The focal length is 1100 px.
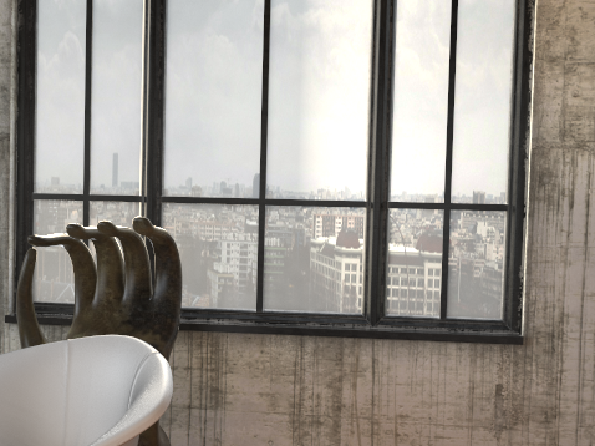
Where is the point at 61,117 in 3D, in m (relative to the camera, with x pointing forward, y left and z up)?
(5.51, 1.18, 0.53)

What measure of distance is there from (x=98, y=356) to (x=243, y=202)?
1.43 meters

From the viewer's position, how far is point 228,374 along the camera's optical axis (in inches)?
210

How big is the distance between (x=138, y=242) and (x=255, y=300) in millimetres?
802

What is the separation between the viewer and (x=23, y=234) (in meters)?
5.50

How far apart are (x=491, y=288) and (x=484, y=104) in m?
0.87

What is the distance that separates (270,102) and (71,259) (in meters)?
1.24

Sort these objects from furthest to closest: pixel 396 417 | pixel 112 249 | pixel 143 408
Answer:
pixel 396 417
pixel 112 249
pixel 143 408

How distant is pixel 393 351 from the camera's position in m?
5.24

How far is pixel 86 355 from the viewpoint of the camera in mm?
4242

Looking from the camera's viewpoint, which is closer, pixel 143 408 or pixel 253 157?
pixel 143 408

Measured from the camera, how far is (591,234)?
5.14 metres

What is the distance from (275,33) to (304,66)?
0.22 metres

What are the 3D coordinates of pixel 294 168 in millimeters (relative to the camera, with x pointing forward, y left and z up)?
(5389, 17, 261)

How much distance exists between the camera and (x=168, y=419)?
536 centimetres

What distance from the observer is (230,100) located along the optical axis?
5414 millimetres

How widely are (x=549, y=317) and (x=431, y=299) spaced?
0.55m

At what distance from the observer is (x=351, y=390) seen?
5261 millimetres

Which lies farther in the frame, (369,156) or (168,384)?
(369,156)

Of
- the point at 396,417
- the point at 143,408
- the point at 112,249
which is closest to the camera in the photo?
the point at 143,408

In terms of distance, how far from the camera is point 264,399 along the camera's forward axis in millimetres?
5304

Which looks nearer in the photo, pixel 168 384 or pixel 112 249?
pixel 168 384

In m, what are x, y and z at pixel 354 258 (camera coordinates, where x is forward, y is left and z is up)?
(5.36, -0.27, -0.17)
